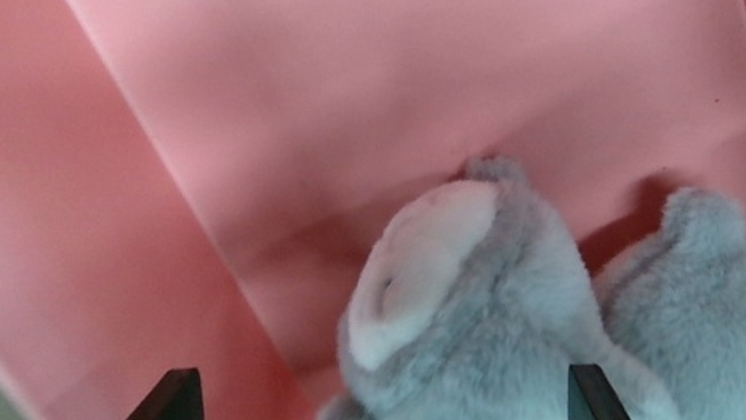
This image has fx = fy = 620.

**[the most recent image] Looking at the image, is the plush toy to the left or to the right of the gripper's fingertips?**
Right

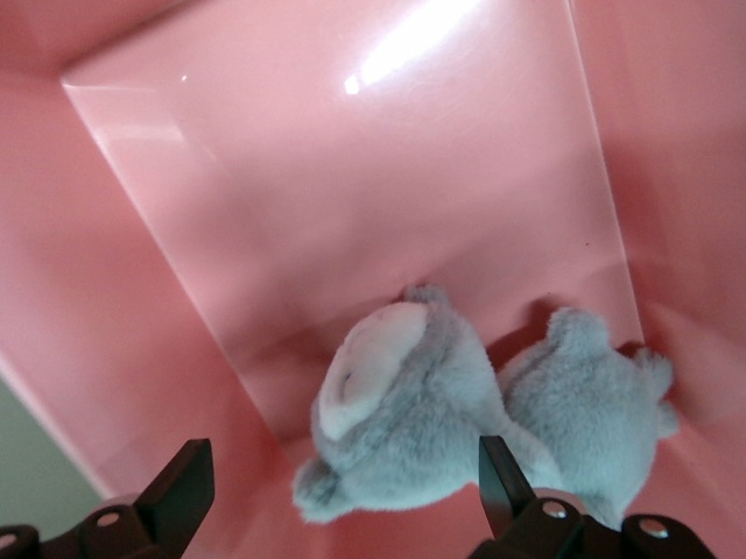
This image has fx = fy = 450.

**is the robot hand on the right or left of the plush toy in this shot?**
Left

